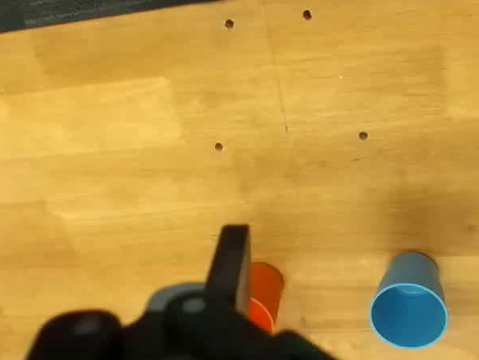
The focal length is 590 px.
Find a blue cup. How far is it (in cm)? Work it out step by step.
Pixel: (407, 305)
Opposite edges: (408, 252), (408, 348)
Apparent span = 348 − 252 = 96 px
Real span ≈ 10.0 cm
Distance from the camera = focal length × real span ÷ apparent span = 590 × 10.0 ÷ 96 = 61.5 cm
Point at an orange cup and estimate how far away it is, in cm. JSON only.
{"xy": [264, 275], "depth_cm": 66.3}
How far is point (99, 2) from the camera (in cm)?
140.6
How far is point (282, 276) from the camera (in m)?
0.695
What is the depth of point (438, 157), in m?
0.597
